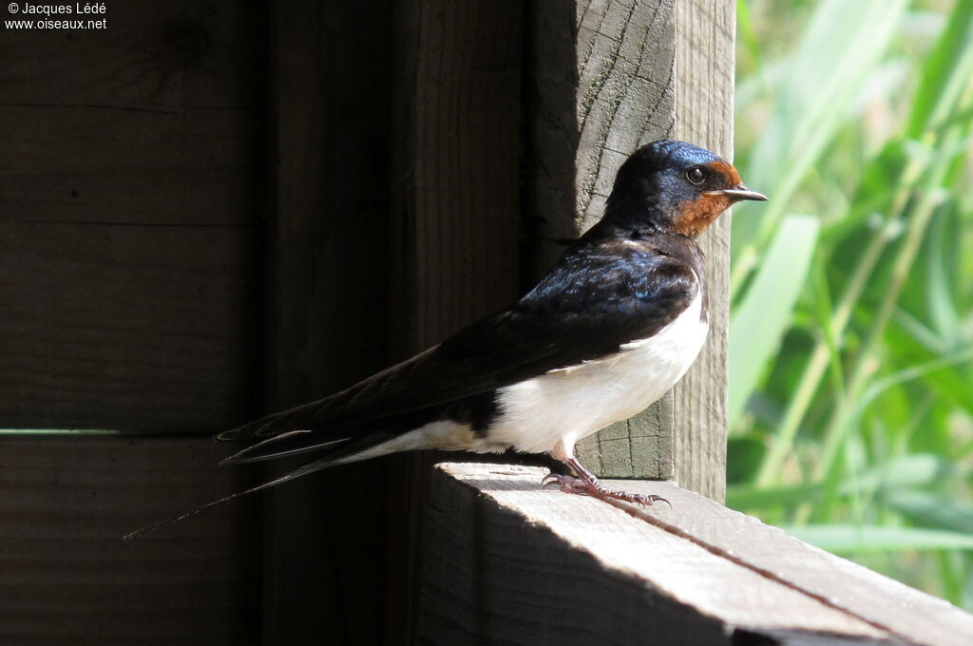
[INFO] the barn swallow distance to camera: 17.0 in
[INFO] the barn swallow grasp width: 2.3 in
